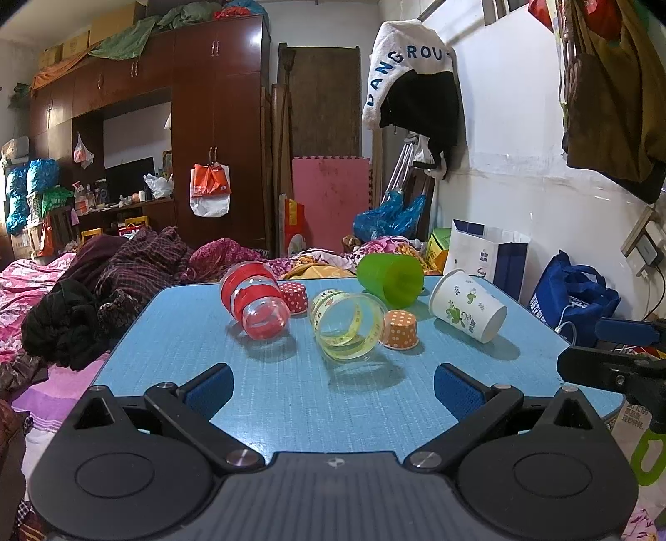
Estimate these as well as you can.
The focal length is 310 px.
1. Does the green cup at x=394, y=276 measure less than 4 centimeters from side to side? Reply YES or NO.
NO.
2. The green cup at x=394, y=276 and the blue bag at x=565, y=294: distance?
Estimated: 51.2 centimeters.
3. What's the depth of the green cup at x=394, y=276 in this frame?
Somewhere near 39.2 centimeters.
